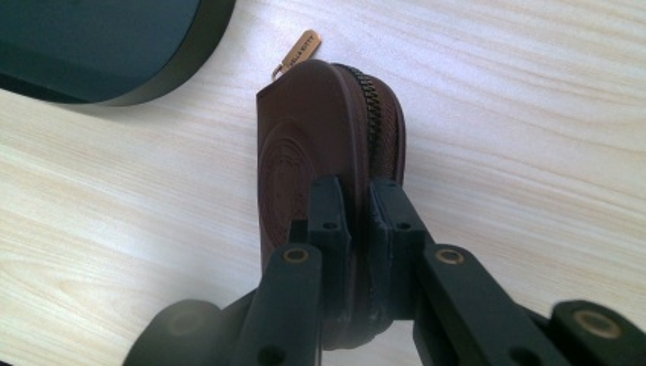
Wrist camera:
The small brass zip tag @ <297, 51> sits 16.8 cm from the camera.
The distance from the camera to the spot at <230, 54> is 17.3 cm.
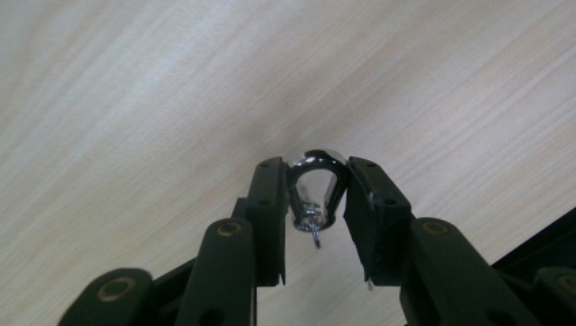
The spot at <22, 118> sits 12.6 cm from the camera.
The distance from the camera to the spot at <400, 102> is 14.1 cm.
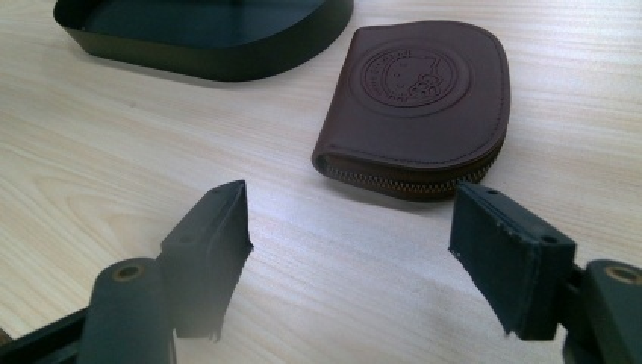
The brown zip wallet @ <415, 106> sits 15.6 cm from the camera.
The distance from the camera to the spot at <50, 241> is 19.3 cm.
